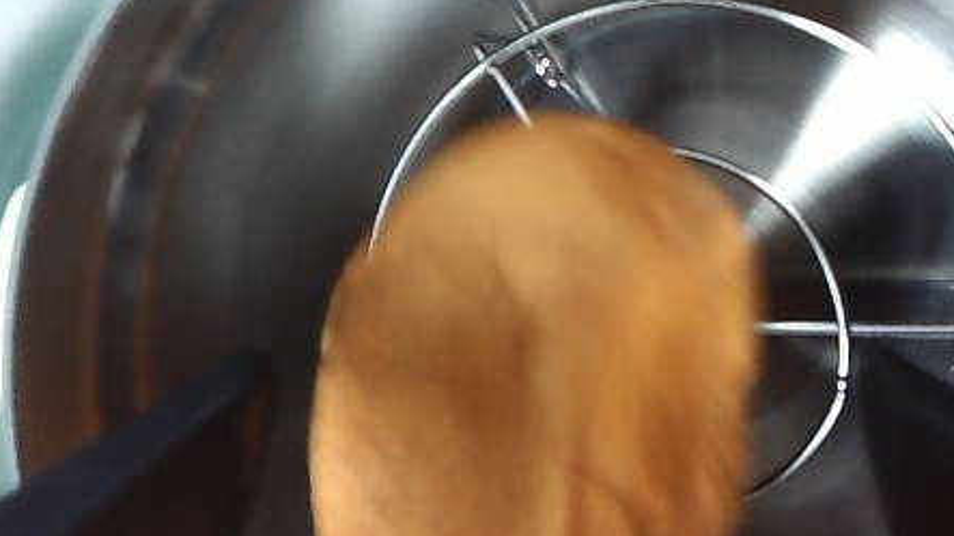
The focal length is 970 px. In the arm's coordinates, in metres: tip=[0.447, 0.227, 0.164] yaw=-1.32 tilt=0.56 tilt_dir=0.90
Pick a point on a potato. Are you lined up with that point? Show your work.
Potato: at (528, 397)
Spot straight below the gripper: (572, 378)
Gap right in the image ~ 0.000 m
Gap up in the image ~ 0.000 m
Image right, in the arm's axes = (cos(yaw), sin(yaw)) = (cos(-1.32), sin(-1.32)) = (0.248, -0.969)
Image up, in the arm's axes = (-sin(yaw), cos(yaw)) = (0.969, 0.248)
Move = gap right * image right + gap up * image up = 0.000 * (0.248, -0.969) + 0.000 * (0.969, 0.248) = (0.000, 0.000) m
Target = tip + move = (0.447, 0.227) + (0.000, 0.000) = (0.447, 0.227) m
Distance to move = sqrt(0.000**2 + 0.000**2) = 0.000 m
Lined up (within 0.02 m)? 0.000 < 0.02, so yes
